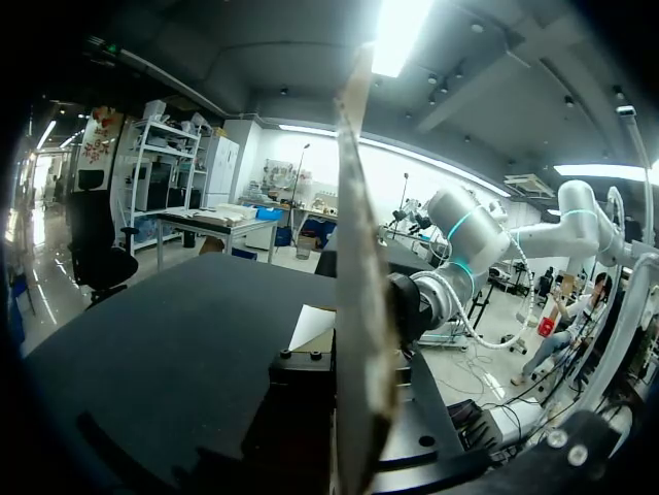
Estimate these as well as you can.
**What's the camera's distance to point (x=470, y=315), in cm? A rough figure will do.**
181 centimetres

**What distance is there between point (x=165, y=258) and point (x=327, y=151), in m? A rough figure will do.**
3.78 metres

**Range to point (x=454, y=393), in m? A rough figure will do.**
1.13 metres

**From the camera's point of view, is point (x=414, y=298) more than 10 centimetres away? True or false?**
true

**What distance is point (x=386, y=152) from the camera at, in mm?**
4312 millimetres

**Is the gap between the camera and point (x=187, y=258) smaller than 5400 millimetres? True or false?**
true

